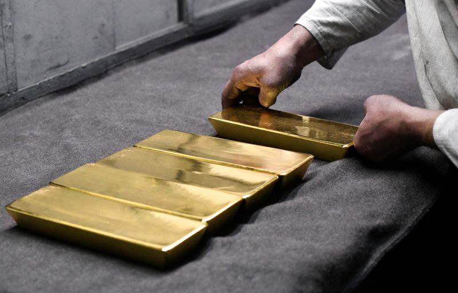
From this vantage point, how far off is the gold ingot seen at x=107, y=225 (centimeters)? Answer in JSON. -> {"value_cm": 109.6}
